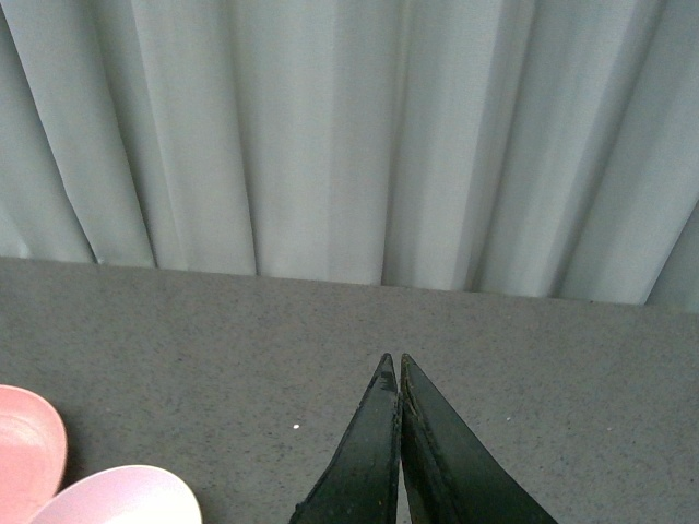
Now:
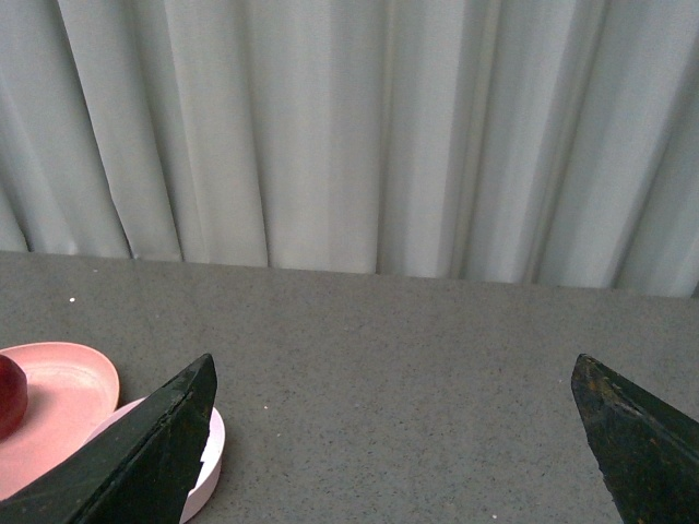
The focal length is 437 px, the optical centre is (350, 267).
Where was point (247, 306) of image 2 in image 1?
[231, 327]
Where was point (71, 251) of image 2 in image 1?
[22, 254]
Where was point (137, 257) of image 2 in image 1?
[101, 261]
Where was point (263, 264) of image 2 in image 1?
[251, 272]
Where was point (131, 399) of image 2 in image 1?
[86, 461]
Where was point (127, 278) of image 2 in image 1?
[88, 290]
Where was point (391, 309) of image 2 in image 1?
[402, 332]
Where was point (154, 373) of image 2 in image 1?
[116, 421]
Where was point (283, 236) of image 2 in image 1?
[274, 241]
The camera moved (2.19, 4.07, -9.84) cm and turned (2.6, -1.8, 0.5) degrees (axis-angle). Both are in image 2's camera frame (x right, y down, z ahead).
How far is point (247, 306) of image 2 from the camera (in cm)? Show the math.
In image 1: (231, 327)
Lens distortion: small
Without the rotation = (231, 327) rotated by (-2.6, 1.8, -0.5) degrees = (245, 348)
Parallax in y = 348 - 306 = 42 px
Pixels from centre = 348 - 267 = 81 px
Depth = (focal length * move down - pixels from centre * move ahead) / parallax = (437 * 4.07 - 81 * (-9.84)) / 42 = (1778.59 - (-797.04)) / 42 = 2575.63 / 42 = 61.3 cm
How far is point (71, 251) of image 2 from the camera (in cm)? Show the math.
In image 1: (22, 254)
Lens distortion: small
Without the rotation = (22, 254) rotated by (-2.6, 1.8, -0.5) degrees = (43, 277)
Parallax in x = 43 - 71 = -28 px
Pixels from centre = 43 - 350 = -307 px
Depth = (focal length * move right - pixels from centre * move ahead) / parallax = (437 * 2.19 - (-307) * (-9.84)) / (-28) = (957.03 - 3020.88) / (-28) = -2063.85 / (-28) = 73.7 cm
